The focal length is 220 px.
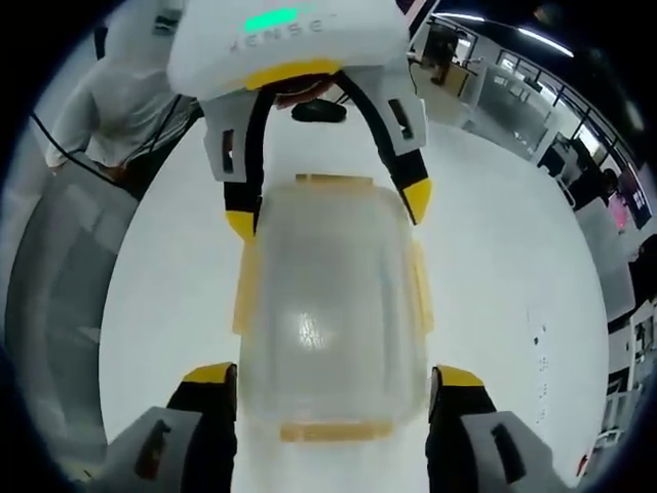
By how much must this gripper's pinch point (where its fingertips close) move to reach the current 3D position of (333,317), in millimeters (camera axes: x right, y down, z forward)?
(-9, -14, 26)

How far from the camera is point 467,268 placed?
219 millimetres

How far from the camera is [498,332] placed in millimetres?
185

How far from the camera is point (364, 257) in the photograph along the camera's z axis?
0.568 ft

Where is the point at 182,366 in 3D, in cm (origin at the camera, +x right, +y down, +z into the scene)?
(-14.4, 10.2, 15.6)

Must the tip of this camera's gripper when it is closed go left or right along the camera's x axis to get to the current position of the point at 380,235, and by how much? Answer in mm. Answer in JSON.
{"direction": "right", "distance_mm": 32}

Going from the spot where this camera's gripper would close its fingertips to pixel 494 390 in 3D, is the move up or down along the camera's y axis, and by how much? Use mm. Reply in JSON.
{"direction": "down", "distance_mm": 88}

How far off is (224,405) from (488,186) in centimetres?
44.3

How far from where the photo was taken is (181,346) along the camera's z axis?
16.4 cm

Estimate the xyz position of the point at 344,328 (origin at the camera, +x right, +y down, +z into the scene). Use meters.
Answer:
(0.010, 0.048, 0.151)

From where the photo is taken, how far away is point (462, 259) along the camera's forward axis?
22.4 centimetres

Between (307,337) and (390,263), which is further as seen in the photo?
(390,263)

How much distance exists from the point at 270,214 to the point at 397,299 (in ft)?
0.423

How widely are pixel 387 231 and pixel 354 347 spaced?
4.05 inches

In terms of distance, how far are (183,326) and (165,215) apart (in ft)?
0.534

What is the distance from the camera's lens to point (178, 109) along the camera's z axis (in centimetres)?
55.3

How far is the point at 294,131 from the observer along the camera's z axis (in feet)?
1.041

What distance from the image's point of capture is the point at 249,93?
0.081m

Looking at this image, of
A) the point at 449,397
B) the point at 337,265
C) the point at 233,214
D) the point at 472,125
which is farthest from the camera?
the point at 472,125

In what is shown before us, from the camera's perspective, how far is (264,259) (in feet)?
0.556

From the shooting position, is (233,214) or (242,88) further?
(233,214)

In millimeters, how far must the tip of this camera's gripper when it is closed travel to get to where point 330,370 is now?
26

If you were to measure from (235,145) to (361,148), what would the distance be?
0.247 meters

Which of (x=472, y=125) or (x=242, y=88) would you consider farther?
(x=472, y=125)

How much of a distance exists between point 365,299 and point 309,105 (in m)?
0.367

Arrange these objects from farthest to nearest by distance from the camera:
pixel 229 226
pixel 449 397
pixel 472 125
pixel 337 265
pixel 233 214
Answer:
pixel 472 125
pixel 229 226
pixel 337 265
pixel 233 214
pixel 449 397

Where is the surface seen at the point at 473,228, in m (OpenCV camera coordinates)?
(0.197, -0.045, 0.247)
